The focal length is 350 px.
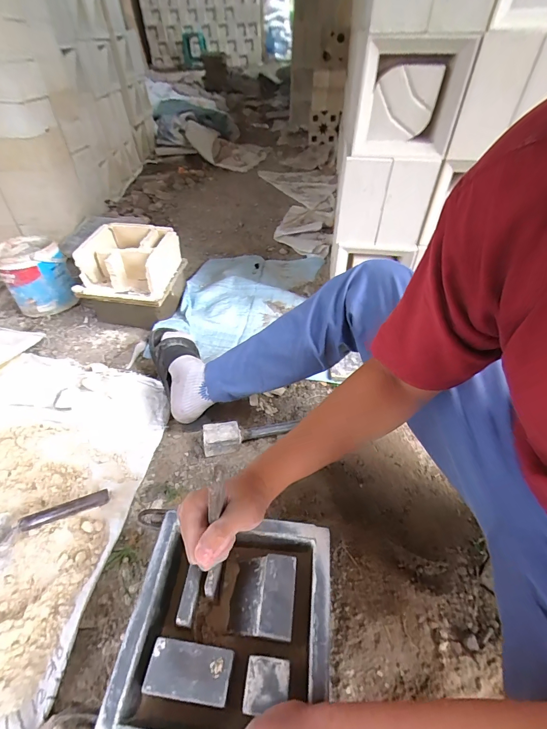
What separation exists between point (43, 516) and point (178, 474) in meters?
0.229

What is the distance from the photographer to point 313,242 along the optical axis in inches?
54.26

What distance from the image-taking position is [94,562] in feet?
1.874

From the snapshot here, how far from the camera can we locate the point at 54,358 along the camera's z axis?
0.904m

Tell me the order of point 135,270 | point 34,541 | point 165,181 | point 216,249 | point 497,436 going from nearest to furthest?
point 497,436, point 34,541, point 135,270, point 216,249, point 165,181

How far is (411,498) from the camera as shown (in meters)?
0.670

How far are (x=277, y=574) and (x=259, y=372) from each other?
13.90 inches

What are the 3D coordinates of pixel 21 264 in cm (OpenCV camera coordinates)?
(-67.5, -26.9, 92.5)

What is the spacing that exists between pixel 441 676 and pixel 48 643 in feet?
1.811

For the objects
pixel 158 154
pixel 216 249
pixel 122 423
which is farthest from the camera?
pixel 158 154

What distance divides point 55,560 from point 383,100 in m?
1.087

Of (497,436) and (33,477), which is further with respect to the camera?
(33,477)

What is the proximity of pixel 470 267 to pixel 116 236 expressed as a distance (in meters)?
1.016

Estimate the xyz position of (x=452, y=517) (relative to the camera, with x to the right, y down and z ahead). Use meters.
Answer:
(0.332, 0.283, 0.639)

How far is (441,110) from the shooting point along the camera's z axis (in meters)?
0.738

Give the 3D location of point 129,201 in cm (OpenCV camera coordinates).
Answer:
(-66.6, -75.3, 159.4)

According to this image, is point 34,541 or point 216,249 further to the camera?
point 216,249

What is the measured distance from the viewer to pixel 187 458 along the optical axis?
0.721m

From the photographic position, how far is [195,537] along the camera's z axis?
1.051 feet

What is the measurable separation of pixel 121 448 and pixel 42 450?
156mm

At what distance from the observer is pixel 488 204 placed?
0.224 m

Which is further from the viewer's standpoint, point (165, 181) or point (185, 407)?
point (165, 181)

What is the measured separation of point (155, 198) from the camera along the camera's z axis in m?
1.733
